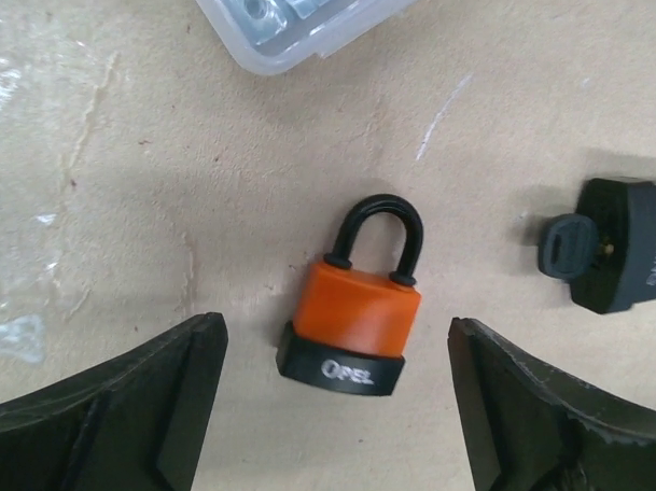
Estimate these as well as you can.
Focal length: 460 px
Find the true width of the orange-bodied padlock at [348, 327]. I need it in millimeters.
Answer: 42 millimeters
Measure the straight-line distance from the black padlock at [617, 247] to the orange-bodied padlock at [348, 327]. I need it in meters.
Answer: 0.113 meters
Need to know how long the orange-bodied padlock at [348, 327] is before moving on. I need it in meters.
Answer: 0.072 meters
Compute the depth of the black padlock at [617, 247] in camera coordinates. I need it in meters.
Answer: 0.184 meters
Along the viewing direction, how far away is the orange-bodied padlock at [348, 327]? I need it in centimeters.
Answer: 16.1 centimeters
